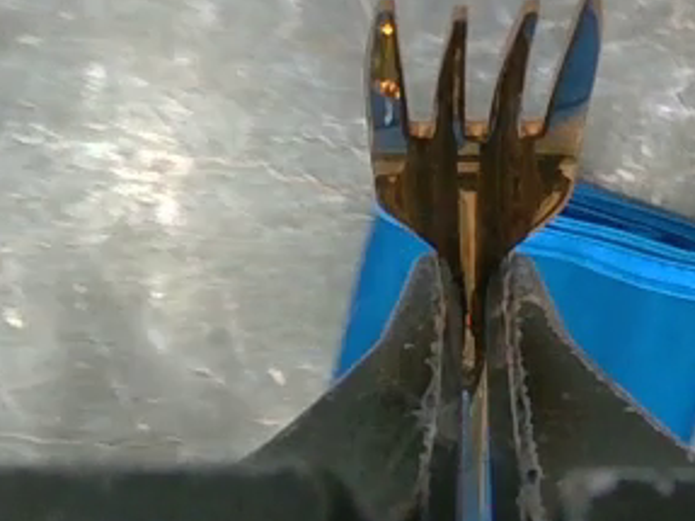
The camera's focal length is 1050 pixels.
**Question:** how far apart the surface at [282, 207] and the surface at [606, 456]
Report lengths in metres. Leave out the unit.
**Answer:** 0.204

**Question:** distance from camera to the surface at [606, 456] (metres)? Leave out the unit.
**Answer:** 0.079

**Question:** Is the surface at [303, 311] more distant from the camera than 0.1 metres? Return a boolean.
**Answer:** true

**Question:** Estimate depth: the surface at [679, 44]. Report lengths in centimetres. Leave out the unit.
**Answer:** 25.2

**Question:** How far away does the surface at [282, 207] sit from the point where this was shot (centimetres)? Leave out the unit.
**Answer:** 27.8

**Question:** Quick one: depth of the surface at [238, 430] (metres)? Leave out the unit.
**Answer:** 0.292

